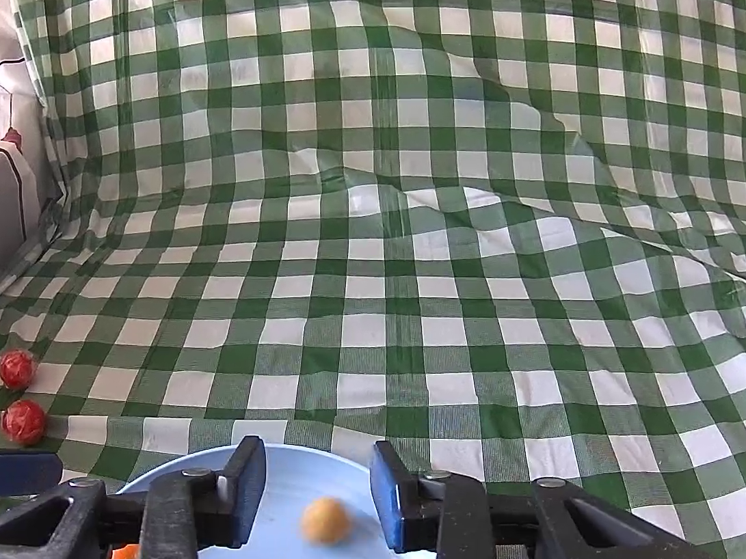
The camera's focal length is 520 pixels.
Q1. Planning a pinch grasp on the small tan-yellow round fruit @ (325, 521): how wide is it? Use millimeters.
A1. 26 millimeters

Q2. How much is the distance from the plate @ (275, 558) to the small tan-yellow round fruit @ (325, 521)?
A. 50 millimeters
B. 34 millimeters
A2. B

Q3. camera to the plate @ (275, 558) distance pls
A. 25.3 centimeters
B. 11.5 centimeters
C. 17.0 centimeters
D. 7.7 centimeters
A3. A

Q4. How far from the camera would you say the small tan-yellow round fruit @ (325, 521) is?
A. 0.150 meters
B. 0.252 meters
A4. B

